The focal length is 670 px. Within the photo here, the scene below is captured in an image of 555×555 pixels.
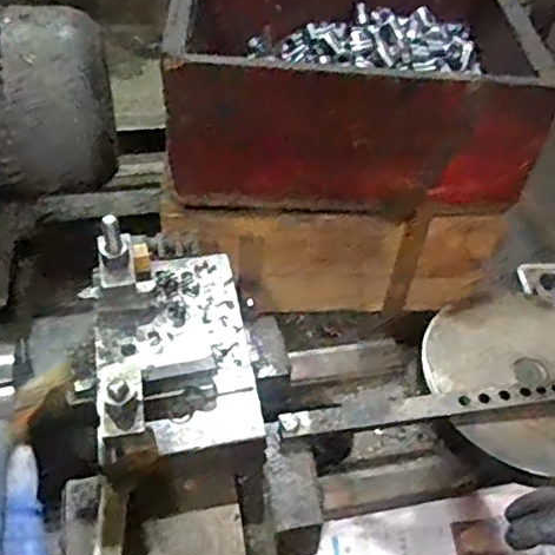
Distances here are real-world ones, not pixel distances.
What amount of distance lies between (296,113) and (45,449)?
36.8 centimetres

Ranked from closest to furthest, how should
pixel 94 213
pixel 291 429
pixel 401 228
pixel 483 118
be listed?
pixel 291 429, pixel 483 118, pixel 401 228, pixel 94 213

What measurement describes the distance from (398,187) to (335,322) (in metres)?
0.213

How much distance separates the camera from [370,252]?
2.365 ft

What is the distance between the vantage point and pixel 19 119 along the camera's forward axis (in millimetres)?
639

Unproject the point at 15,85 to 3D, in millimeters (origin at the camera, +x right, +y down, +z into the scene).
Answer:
(-247, -182, 638)

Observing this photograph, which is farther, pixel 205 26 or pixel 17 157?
pixel 205 26

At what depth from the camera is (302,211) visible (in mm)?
668

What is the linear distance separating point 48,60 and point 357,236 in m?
0.349

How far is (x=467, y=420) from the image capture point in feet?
1.794

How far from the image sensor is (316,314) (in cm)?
79.9

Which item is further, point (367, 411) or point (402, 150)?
point (402, 150)

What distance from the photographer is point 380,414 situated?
1.751 ft

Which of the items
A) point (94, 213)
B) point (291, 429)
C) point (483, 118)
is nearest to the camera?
point (291, 429)

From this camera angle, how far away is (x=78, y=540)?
473mm

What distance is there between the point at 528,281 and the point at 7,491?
66.4 centimetres

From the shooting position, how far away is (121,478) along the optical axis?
0.469m

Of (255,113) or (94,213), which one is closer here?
(255,113)

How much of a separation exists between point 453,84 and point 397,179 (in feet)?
0.347

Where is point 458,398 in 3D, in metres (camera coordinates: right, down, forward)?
(0.149, 0.099, 0.543)

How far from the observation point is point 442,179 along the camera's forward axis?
0.649m

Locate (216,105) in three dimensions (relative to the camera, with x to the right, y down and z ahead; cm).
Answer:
(-5.2, -14.6, 56.7)

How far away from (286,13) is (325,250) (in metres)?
0.277
